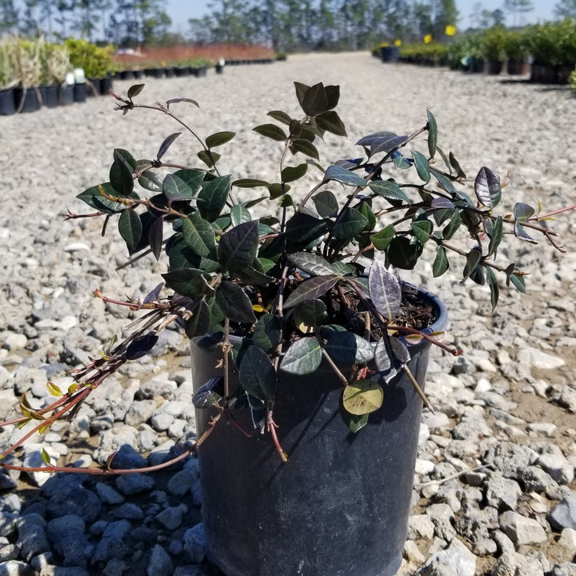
**Question:** Could you estimate how far the dark green foliage @ <309, 246> is from the camera, in mm? No need to be exact.
**Answer:** 906 mm, roughly.

**Question:** What distance separates the green leaf @ <384, 290> from the yellow leaf @ <362, 397>, in mm? No need to be exact.
**Answer:** It comes to 89 mm.

**Question:** I'd like the distance from the camera to the yellow leaf @ <362, 397>. I need it in mm. No need to be exact.
**Answer:** Maybe 833 mm.

**Question:** The green leaf @ <384, 290> is how far from the camera, in mm? No need to be exact.
**Answer:** I'd estimate 827 mm.

**Question:** i need the depth for the spot at pixel <140, 450>
I need it in mm. No need to be exact.
**Answer:** I'd say 1246 mm.

**Question:** Given the spot at pixel <405, 401> and the spot at pixel <526, 474>, return the one closer to the camera.
**Answer:** The nearer one is the spot at pixel <405, 401>.

**Question:** Tell me how far it is between the spot at pixel <405, 401> and the dark green foliage @ <309, 246>. I need it in mm. No need to be exact.
**Answer:** About 167 mm, straight-line.

